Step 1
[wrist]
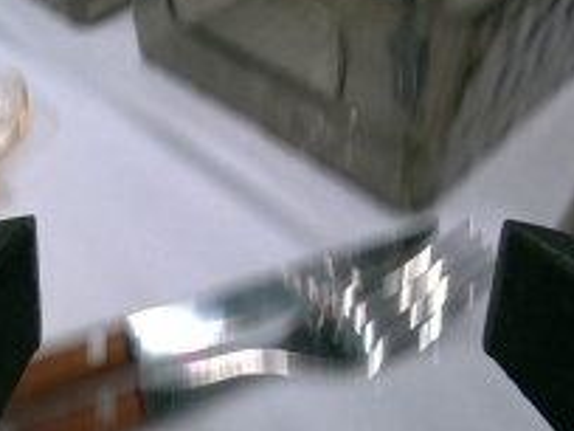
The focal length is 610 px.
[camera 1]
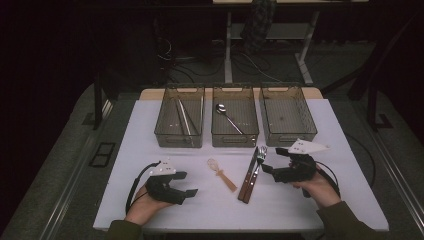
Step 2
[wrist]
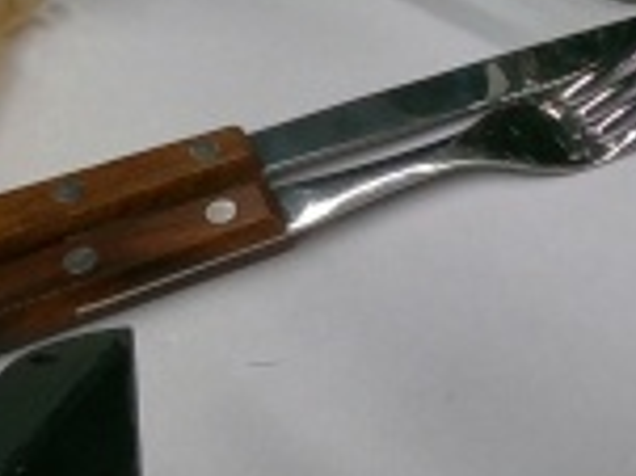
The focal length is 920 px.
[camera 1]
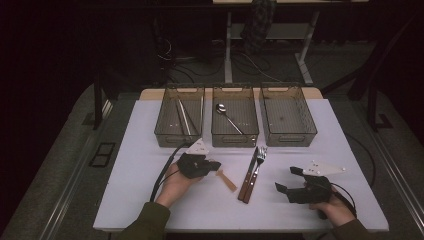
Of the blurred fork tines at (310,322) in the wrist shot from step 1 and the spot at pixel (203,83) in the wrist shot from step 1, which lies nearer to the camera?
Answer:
the blurred fork tines at (310,322) in the wrist shot from step 1
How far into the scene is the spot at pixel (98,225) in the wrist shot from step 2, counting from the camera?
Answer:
0.175 m
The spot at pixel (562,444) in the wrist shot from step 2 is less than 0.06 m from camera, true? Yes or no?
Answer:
no
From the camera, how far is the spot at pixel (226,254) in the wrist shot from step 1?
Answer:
0.199 m
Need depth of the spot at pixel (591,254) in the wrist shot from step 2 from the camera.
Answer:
0.163 m
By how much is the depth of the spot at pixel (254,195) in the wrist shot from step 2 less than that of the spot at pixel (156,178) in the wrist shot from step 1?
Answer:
0.049 m
